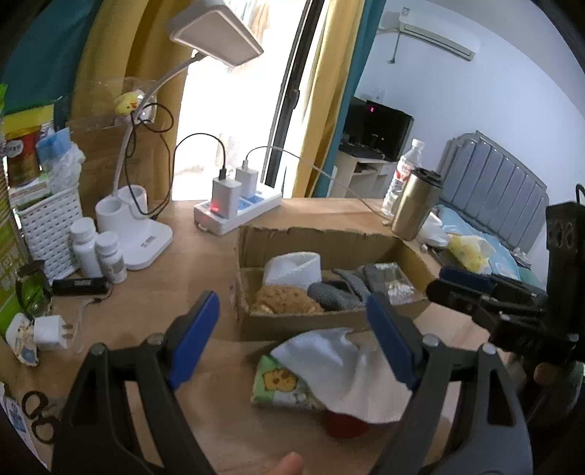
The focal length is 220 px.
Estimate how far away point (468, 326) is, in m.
0.288
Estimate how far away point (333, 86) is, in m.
0.855
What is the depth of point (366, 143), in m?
1.797
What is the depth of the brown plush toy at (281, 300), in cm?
22.7
